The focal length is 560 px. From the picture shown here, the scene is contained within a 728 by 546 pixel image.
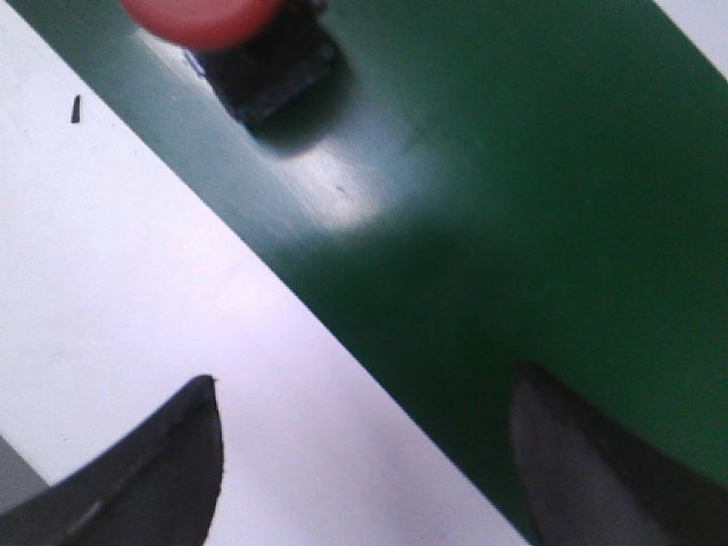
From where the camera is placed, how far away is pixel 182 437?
0.303 feet

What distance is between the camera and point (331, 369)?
260 millimetres

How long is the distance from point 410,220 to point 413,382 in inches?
2.19

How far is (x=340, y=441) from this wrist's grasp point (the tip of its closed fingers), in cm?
15.4

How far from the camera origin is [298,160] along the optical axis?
0.186 m

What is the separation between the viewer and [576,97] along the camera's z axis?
7.28 inches

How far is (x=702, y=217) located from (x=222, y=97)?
0.161 meters

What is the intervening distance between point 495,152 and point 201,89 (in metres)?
0.099

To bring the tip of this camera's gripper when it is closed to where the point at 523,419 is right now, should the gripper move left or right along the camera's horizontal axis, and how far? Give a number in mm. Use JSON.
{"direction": "right", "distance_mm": 30}

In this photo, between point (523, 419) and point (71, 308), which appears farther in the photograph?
point (71, 308)

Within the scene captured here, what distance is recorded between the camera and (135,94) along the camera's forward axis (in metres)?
0.184

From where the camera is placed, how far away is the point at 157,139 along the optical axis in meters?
0.186

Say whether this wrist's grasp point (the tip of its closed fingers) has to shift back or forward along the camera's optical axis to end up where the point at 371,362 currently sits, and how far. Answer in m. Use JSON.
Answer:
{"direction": "forward", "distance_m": 0.074}

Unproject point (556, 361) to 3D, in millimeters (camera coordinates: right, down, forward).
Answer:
(64, 34, 190)

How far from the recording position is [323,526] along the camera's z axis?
26.3 centimetres

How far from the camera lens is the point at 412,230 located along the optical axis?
7.39 inches

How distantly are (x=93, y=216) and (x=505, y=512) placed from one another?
21.3cm

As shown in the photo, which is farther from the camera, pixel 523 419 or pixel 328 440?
pixel 328 440

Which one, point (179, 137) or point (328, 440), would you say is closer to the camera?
point (179, 137)

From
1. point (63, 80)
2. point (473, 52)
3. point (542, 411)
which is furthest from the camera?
point (63, 80)

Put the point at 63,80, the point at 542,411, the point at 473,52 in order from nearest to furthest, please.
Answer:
the point at 542,411 < the point at 473,52 < the point at 63,80

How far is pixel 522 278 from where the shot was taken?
0.618ft

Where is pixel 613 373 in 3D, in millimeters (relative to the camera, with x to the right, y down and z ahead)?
(83, 38, 190)

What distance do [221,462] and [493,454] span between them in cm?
11.1

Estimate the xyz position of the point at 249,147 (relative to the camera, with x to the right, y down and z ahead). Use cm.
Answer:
(-3.9, -3.8, 18.6)

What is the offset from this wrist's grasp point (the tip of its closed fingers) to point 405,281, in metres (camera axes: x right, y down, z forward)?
(0.012, -0.025, 0.071)

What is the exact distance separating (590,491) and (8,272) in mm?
265
